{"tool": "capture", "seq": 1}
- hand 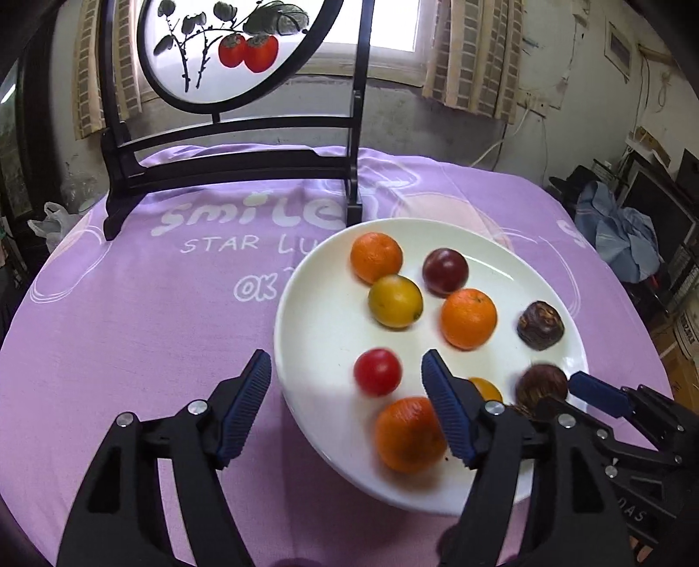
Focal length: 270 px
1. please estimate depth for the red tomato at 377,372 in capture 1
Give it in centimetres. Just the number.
14.5
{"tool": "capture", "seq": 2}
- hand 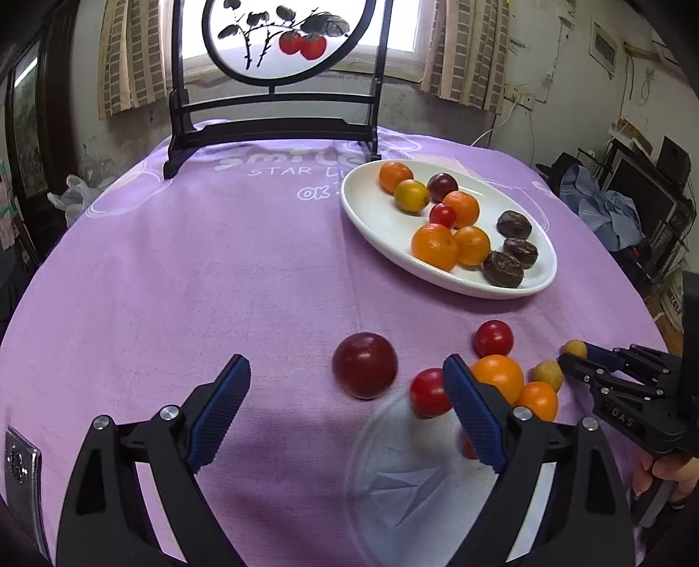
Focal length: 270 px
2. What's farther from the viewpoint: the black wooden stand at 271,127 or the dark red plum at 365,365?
black wooden stand
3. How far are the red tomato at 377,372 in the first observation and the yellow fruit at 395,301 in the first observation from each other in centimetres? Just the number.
5.4
